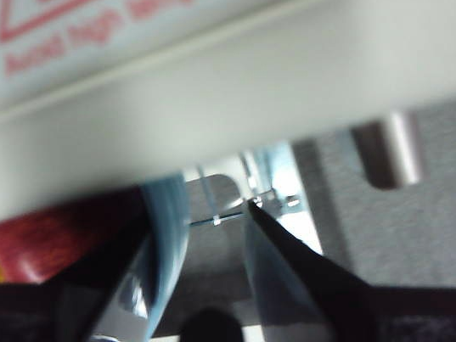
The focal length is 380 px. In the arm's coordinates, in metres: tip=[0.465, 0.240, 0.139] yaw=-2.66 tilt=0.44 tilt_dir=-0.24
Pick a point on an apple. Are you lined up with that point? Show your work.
Apple: pixel (28, 248)
Spot straight below the gripper: (266, 164)
Offset right in the picture ≈ -0.051 m
Offset up in the picture ≈ -0.009 m
Picture right, in the arm's axes = (cos(yaw), sin(yaw)) = (cos(-2.66), sin(-2.66)) = (-0.886, -0.463)
Picture up, in the arm's axes = (-sin(yaw), cos(yaw)) = (0.463, -0.886)
Move = offset right × picture right + offset up × picture up = -0.051 × (-0.886, -0.463) + (-0.009) × (0.463, -0.886) = (0.041, 0.032) m
Goal = tip + move = (0.465, 0.240) + (0.041, 0.032) = (0.506, 0.272) m
Length of the move = √(0.041² + 0.032²) = 0.052 m
Lined up (within 0.02 m)? 0.052 ≥ 0.02, so no
